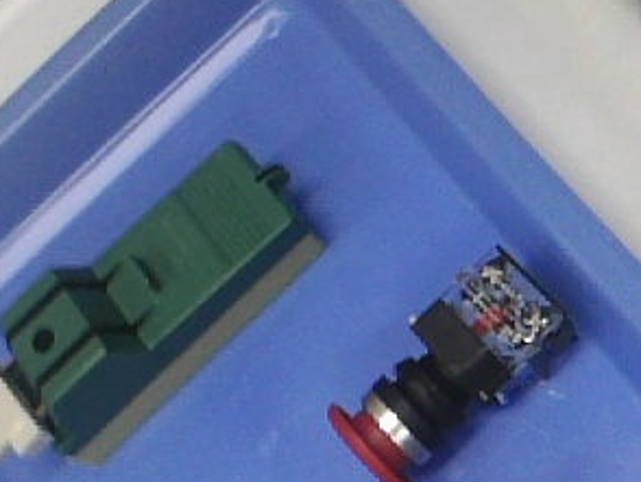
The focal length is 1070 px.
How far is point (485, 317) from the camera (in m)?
0.320
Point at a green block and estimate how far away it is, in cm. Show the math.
Pixel: (107, 336)
Edges: (31, 405), (281, 171)
Size in the image = sqrt((281 - 31)^2 + (405 - 171)^2) = 342 px
Physical size: about 11.6 cm
Depth = focal length * physical size / size in the image = 1070 * 11.6 / 342 = 36.3 cm
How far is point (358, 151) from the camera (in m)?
0.381
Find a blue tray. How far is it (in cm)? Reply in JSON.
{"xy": [639, 474], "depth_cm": 32.4}
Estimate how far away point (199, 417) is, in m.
0.380
